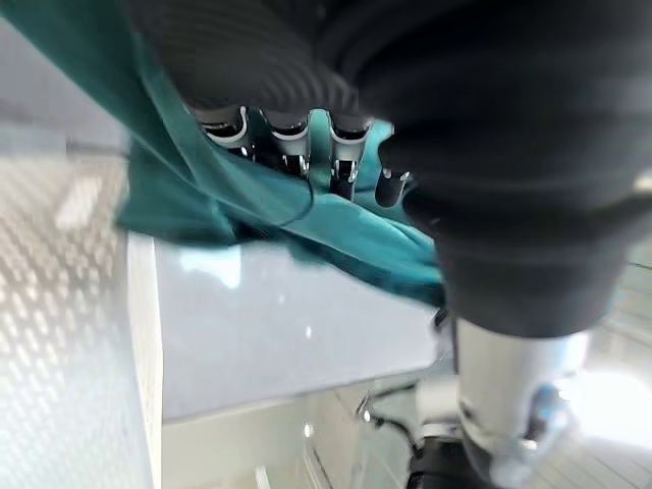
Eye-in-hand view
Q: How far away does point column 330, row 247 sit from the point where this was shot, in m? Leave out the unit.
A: 0.192
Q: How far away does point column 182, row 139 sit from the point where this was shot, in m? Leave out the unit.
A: 0.120
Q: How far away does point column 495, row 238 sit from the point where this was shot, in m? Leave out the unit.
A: 0.065
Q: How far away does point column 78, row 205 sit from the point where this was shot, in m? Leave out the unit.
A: 0.239
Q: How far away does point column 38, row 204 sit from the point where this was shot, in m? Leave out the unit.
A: 0.230
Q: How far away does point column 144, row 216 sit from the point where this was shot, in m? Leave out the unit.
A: 0.152
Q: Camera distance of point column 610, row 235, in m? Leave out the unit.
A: 0.060
